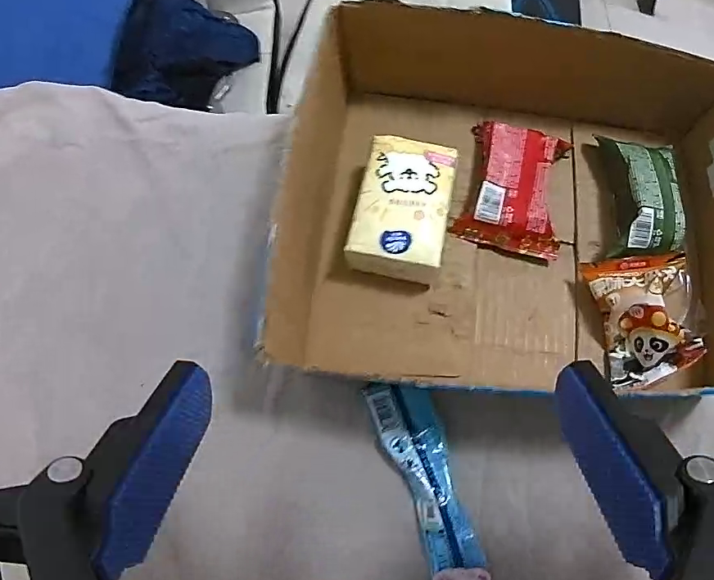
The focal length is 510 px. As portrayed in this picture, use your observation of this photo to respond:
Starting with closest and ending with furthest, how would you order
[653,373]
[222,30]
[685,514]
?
[685,514] < [653,373] < [222,30]

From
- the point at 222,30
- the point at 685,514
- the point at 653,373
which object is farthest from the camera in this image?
the point at 222,30

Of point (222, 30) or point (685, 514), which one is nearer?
point (685, 514)

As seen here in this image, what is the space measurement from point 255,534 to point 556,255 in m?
0.296

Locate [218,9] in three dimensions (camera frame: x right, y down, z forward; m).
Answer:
(-0.268, -0.515, 0.810)

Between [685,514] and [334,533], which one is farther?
[334,533]

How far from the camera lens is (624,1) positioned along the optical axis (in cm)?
130.8

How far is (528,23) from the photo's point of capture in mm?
294

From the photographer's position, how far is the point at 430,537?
309mm

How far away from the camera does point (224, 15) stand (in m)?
0.803

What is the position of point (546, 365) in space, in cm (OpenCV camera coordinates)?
(13.3, 5.6, 33.8)

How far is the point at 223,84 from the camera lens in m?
0.774

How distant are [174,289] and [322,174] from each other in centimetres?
14.4

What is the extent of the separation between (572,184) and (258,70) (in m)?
0.607

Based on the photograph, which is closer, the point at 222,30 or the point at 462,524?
the point at 462,524

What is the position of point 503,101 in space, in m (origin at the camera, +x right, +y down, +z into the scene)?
(0.121, -0.153, 0.382)

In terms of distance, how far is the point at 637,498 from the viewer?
7.3 cm

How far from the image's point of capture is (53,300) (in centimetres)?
36.8

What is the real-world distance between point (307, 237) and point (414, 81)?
160 mm

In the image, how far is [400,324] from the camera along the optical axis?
351 millimetres

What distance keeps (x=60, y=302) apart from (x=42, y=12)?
50.7cm

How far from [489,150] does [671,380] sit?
0.738 ft

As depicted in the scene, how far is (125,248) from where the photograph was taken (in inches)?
14.93
